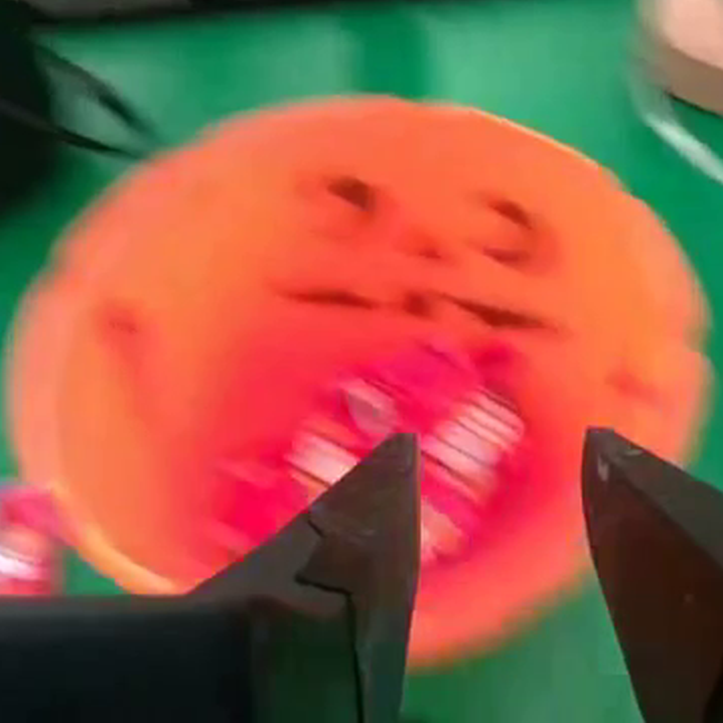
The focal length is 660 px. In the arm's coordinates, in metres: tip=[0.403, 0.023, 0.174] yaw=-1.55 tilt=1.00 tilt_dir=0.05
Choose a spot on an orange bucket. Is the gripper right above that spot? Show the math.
Orange bucket: at (377, 200)
Where the gripper would land: (479, 677)
Offset right in the picture ≈ -0.036 m
Offset up in the picture ≈ 0.150 m
Picture right, in the arm's axes = (cos(yaw), sin(yaw)) = (cos(-1.55), sin(-1.55)) = (0.021, -1.000)
Picture up, in the arm's axes = (-sin(yaw), cos(yaw)) = (1.000, 0.021)
Move = offset right * picture right + offset up * picture up = -0.036 * (0.021, -1.000) + 0.150 * (1.000, 0.021) = (0.149, 0.039) m
Goal = tip + move = (0.403, 0.023) + (0.149, 0.039) = (0.552, 0.062) m
Distance to move = sqrt(0.149^2 + 0.039^2) = 0.154 m
Lined up (within 0.02 m)? 0.154 >= 0.02, so no
